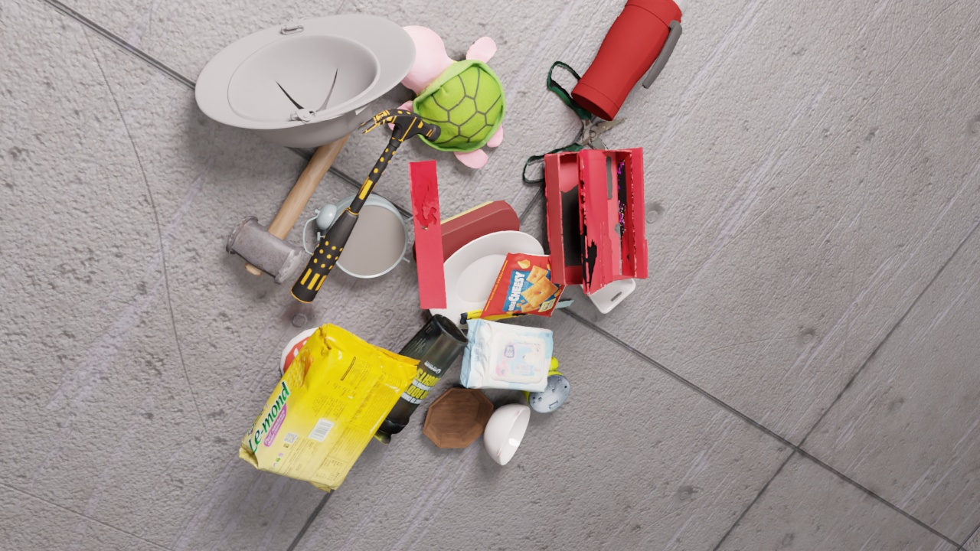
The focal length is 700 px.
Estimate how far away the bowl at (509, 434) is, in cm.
127.0
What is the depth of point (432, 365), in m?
1.084
